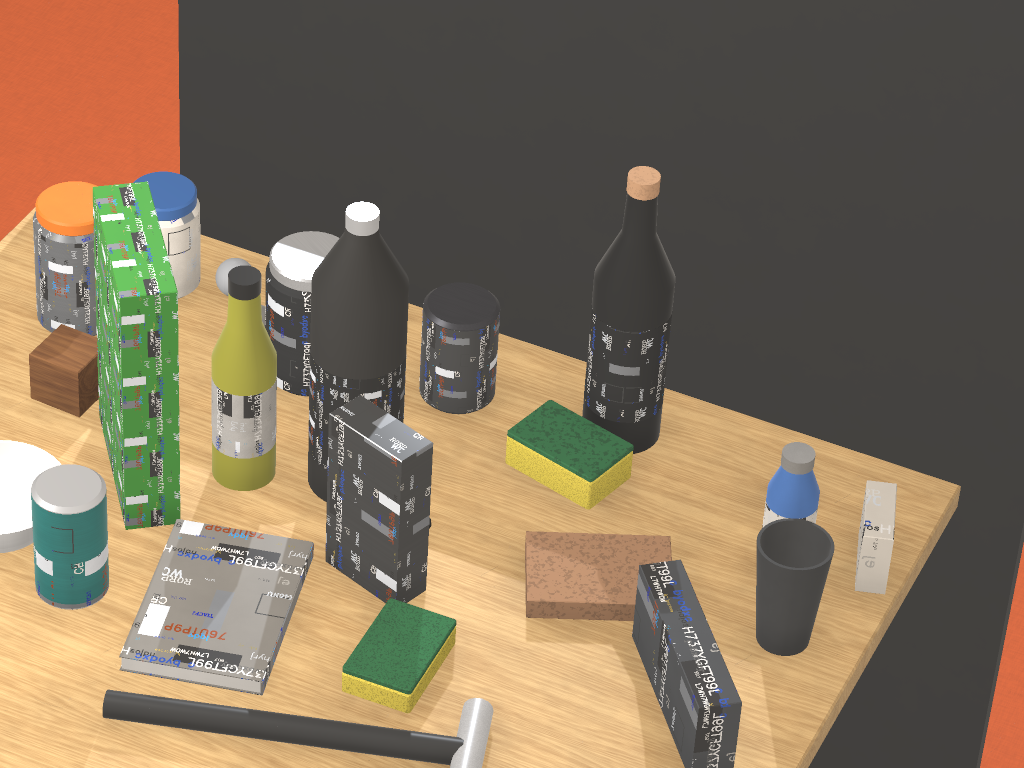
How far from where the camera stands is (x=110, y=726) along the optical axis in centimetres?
296.8

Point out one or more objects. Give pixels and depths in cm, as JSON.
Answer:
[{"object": "jar", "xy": [65, 257], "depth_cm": 331.3}, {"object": "sponge", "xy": [569, 454], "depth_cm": 322.1}]

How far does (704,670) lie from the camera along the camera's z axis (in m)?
2.93

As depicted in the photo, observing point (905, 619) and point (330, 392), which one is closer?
point (330, 392)

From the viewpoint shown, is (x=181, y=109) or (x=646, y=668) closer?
(x=646, y=668)

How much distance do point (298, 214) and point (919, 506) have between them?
35.86 inches

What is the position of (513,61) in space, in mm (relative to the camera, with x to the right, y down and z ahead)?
(2, -337, 3586)

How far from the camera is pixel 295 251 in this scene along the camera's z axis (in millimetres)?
3275

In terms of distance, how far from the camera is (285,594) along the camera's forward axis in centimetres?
308.5

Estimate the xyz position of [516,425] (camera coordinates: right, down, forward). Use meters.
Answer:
(0.004, 0.039, 3.250)

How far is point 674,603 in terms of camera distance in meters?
3.00

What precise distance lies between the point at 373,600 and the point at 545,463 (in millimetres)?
230

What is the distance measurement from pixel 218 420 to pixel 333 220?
684 mm

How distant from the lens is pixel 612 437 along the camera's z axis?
3.24 metres

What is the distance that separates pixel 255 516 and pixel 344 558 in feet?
0.38

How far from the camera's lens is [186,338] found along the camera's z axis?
11.129 ft

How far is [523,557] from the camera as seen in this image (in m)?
3.17

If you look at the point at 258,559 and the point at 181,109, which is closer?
the point at 258,559
